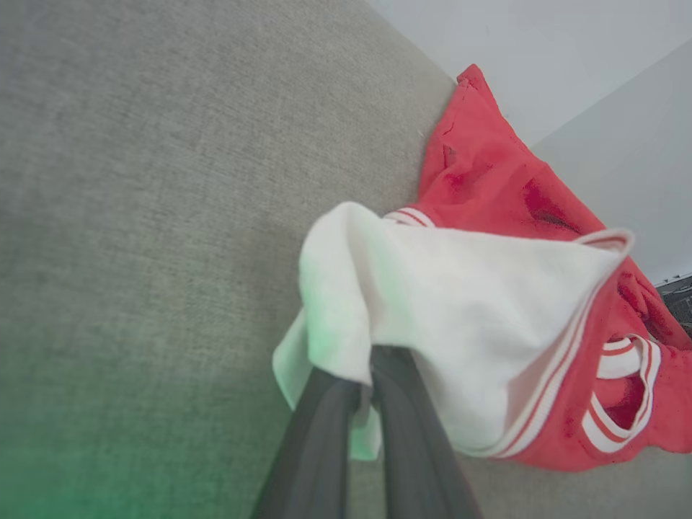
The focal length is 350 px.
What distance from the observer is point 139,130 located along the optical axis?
0.332 ft

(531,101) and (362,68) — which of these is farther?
(531,101)

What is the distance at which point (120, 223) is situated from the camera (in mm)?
90

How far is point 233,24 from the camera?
0.467ft

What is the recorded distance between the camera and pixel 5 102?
8.5 centimetres

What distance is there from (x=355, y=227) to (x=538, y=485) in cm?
15.0

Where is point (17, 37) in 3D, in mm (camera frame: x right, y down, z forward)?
(-87, -59, 92)

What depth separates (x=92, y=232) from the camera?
8.6 centimetres

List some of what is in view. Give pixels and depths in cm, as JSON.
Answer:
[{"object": "pale wall", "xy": [629, 72], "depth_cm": 54.7}]

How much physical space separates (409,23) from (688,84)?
1.688 ft

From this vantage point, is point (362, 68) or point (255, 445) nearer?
point (255, 445)

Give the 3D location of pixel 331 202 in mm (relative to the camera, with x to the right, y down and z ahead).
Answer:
(-6, -22, 134)

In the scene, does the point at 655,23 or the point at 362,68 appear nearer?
the point at 362,68

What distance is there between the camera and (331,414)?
0.064 meters

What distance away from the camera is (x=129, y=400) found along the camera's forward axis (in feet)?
0.262

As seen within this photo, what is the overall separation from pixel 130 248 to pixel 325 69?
125 mm

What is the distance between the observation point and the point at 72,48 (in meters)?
0.099

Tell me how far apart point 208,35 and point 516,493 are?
0.216 m
